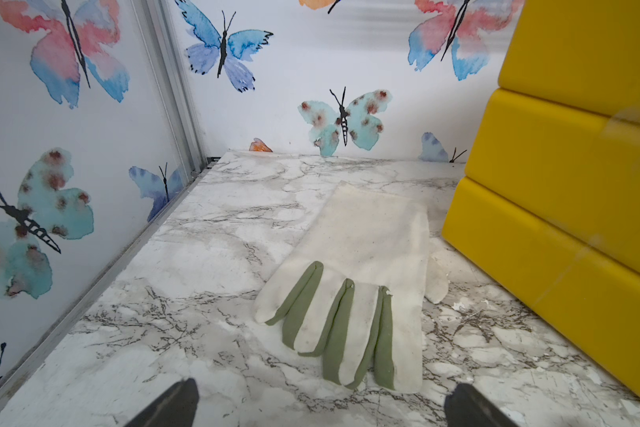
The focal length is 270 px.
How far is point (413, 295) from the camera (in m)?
0.237
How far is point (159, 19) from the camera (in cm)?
36.1
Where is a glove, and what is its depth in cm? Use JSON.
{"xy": [343, 291], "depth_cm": 23.9}
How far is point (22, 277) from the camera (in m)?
0.252
